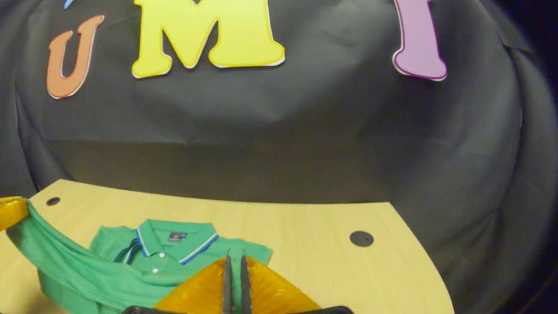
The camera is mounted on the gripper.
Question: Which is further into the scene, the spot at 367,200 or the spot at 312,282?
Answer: Between the spot at 312,282 and the spot at 367,200, the one that lies farther from the camera is the spot at 367,200.

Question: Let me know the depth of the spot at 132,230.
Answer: The z-distance from the camera to the spot at 132,230 is 34.6cm.

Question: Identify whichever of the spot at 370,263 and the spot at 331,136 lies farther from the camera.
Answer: Ranking the spot at 370,263 and the spot at 331,136 by depth, the farther comes out as the spot at 331,136.

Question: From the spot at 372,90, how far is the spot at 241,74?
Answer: The real-world distance between the spot at 372,90 and the spot at 241,74 is approximately 25.9cm.

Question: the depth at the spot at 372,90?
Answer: The spot at 372,90 appears at a camera distance of 38.6cm.

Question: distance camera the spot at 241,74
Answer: The z-distance from the camera to the spot at 241,74 is 38.2cm.

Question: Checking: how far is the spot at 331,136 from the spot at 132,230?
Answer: The straight-line distance between the spot at 331,136 and the spot at 132,230 is 46.9cm.

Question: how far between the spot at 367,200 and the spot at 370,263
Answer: The spot at 367,200 and the spot at 370,263 are 22.0cm apart.

